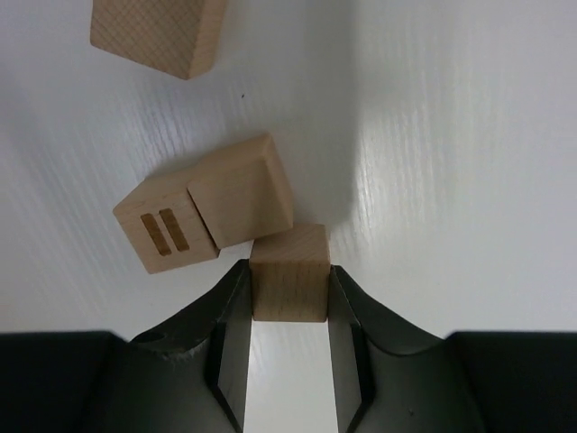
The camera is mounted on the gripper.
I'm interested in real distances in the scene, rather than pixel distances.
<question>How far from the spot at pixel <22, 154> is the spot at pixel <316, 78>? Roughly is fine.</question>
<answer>approx 12 centimeters</answer>
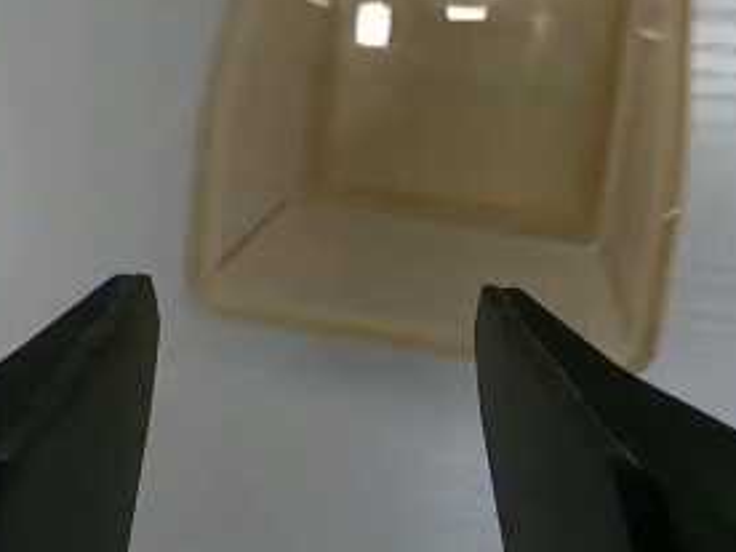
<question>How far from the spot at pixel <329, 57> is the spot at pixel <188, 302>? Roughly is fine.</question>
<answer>approx 7 centimeters</answer>
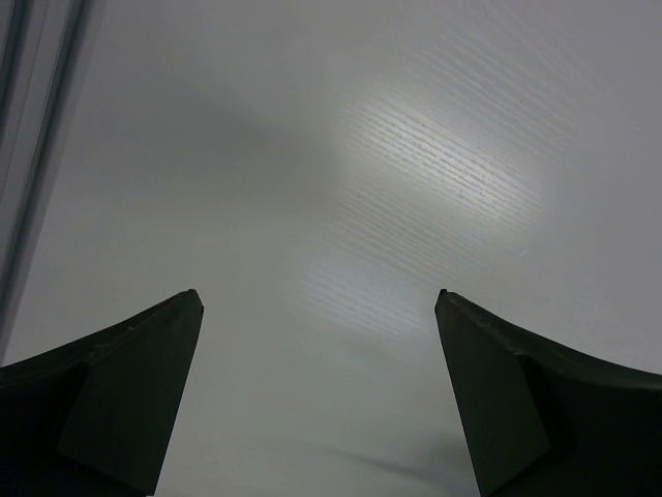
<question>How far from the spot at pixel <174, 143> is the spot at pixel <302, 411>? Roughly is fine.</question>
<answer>approx 22 centimeters</answer>
